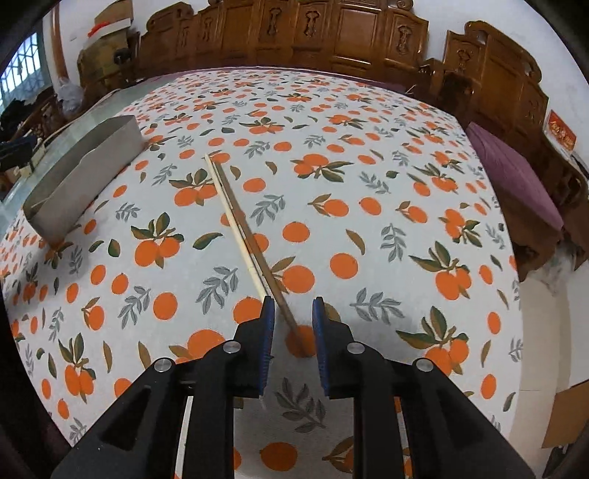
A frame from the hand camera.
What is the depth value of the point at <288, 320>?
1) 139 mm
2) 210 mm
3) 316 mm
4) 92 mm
1
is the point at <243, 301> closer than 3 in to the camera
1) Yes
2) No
2
